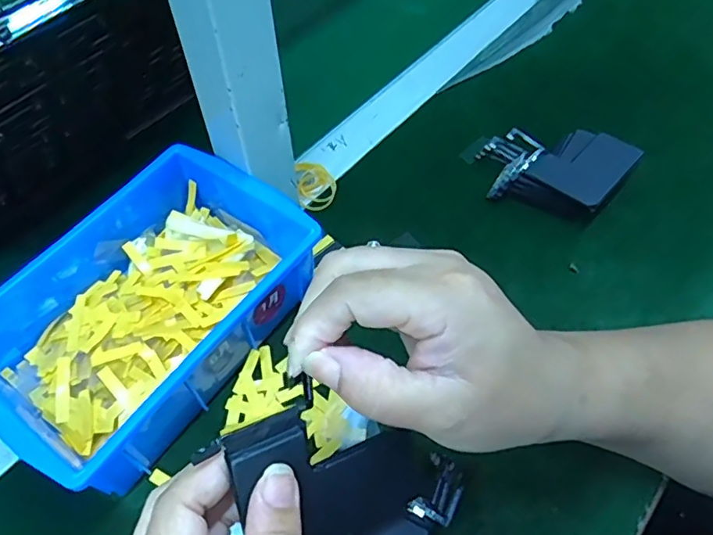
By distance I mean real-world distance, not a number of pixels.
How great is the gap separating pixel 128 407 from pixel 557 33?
1.728ft

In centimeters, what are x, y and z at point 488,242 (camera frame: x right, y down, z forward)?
(10.0, -1.9, 42.0)

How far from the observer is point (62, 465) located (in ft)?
0.865

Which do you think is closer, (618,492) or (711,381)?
(711,381)

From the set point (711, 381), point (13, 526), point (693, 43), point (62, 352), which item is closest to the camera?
point (711, 381)

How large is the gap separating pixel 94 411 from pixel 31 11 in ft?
0.705

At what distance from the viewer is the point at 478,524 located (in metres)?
0.298

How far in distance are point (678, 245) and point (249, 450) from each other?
0.357 meters

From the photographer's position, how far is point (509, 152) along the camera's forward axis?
0.450 metres

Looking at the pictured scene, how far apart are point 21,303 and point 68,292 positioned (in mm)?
29

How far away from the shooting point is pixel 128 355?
330 mm

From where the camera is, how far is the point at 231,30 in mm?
287

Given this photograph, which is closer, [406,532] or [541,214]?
[406,532]

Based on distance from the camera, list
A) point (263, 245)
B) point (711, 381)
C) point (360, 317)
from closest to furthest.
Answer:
1. point (360, 317)
2. point (711, 381)
3. point (263, 245)

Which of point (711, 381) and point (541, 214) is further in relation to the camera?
point (541, 214)

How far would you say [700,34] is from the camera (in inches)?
21.84

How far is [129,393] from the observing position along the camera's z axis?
0.319 meters

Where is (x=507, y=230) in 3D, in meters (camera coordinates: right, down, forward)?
(0.115, -0.028, 0.424)

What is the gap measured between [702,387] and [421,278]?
149 millimetres

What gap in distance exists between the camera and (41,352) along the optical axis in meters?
0.347

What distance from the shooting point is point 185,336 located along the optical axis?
1.114 feet

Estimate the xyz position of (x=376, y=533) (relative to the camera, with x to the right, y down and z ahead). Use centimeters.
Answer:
(0.9, 12.5, 25.9)

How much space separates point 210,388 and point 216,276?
0.073 metres
